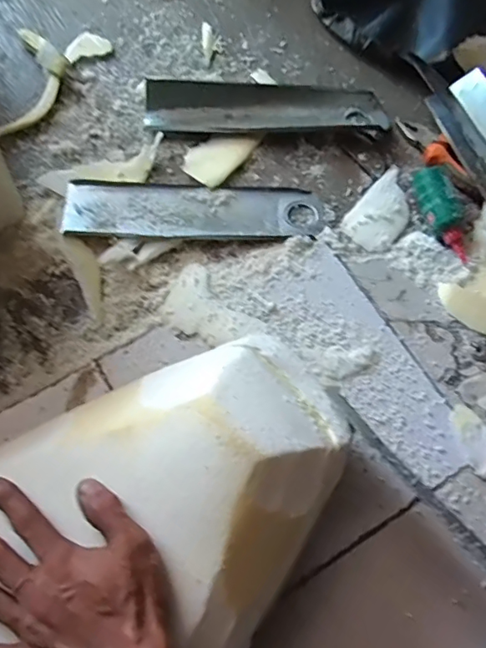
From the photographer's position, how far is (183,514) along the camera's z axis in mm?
369

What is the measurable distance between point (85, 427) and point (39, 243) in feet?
0.90

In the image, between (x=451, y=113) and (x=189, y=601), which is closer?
(x=189, y=601)

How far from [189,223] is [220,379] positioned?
26.6cm

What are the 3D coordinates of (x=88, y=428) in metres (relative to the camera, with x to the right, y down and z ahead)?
(-0.122, 0.083, 0.401)

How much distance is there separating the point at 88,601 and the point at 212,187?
1.497 ft

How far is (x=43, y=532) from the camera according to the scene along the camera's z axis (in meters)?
0.37

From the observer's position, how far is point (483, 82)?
62.8 centimetres

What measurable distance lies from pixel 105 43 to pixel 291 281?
42.2 cm

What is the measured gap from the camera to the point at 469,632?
0.46m

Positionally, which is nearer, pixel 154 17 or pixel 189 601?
pixel 189 601

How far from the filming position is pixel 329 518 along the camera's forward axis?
19.19 inches

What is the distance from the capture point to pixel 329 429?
0.42 metres

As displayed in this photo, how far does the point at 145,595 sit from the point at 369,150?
56.2 cm

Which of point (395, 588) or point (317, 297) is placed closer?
point (395, 588)

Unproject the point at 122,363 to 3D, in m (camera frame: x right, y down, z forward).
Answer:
(-0.129, 0.042, 0.542)

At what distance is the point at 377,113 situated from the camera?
2.200 feet

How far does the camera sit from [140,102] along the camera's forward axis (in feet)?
2.17

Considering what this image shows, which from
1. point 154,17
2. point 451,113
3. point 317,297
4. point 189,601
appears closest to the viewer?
point 189,601

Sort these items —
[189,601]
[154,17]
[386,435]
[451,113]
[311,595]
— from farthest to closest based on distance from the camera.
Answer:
1. [154,17]
2. [451,113]
3. [386,435]
4. [311,595]
5. [189,601]

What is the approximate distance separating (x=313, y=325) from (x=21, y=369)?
12.65 inches

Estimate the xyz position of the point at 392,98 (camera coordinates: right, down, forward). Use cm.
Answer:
(20.1, -30.2, 67.8)

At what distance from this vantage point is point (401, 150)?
2.136 ft
